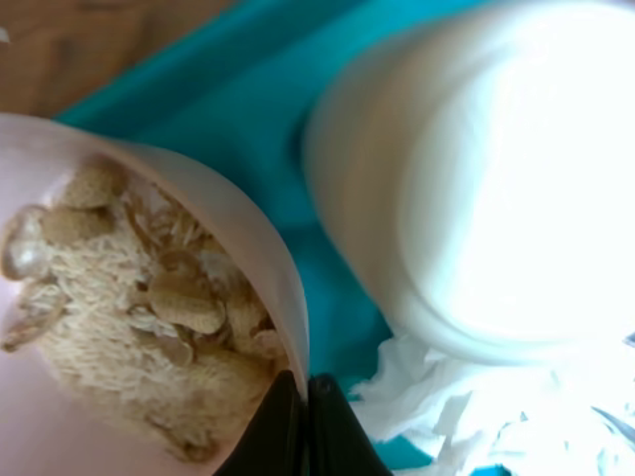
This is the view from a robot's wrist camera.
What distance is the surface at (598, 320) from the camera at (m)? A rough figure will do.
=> 0.07
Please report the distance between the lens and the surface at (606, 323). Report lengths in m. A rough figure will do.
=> 0.07
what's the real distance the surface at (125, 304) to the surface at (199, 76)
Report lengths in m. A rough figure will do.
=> 0.07
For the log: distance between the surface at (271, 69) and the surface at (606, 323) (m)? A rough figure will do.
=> 0.11
